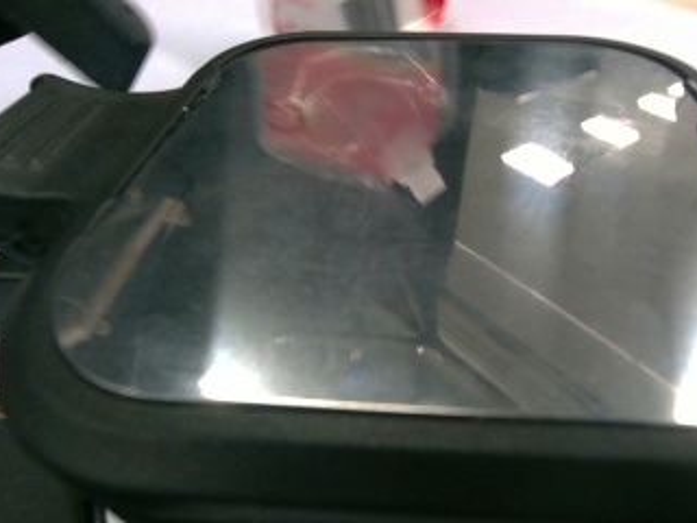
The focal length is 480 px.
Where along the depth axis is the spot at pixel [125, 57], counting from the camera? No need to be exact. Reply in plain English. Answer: Seen from the camera, the spot at pixel [125, 57] lies at a depth of 13 centimetres.
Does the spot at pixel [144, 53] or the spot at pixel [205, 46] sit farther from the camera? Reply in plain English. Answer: Of the spot at pixel [144, 53] and the spot at pixel [205, 46], the camera is farther from the spot at pixel [205, 46].
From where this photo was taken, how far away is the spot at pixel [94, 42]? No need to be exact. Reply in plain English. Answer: The camera's distance to the spot at pixel [94, 42] comes out to 12 centimetres.
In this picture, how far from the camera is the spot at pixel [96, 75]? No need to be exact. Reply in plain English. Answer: The distance from the camera to the spot at pixel [96, 75] is 13 centimetres.
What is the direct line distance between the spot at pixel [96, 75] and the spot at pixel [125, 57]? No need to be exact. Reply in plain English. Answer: The spot at pixel [96, 75] and the spot at pixel [125, 57] sit about 1 centimetre from each other.
